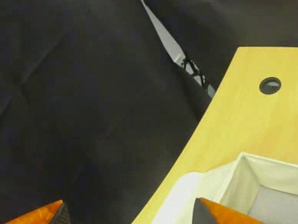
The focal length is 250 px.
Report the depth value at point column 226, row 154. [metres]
Approximately 0.531 m.
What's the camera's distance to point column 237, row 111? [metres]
The camera is 0.594 m from point column 237, row 111.
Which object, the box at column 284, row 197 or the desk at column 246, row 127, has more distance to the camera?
The desk is more distant.
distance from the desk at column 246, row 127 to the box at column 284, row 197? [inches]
That's roughly 8.4 in.
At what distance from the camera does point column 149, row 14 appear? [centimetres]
93.8 cm.
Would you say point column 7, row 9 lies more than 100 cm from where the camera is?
no
